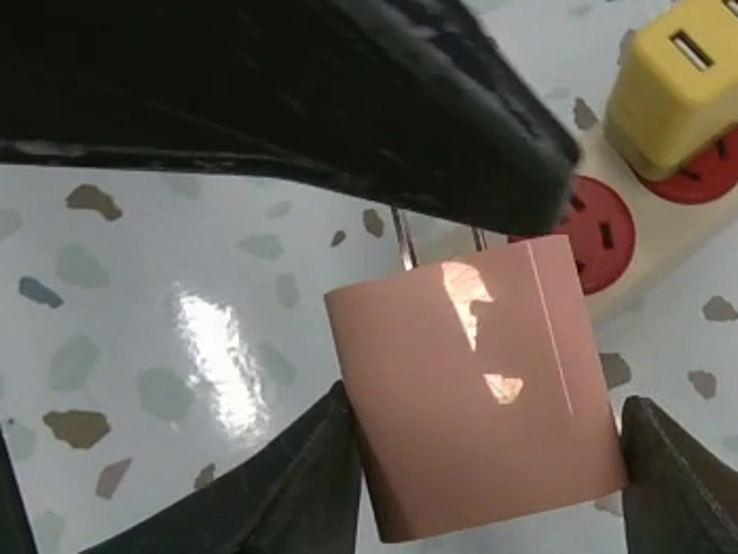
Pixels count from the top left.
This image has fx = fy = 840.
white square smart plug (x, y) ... not visible
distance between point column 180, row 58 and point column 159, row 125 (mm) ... 10
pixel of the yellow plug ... column 717, row 60
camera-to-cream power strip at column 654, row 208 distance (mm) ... 233
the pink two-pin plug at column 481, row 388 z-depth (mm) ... 125
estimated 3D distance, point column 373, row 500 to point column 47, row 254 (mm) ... 191
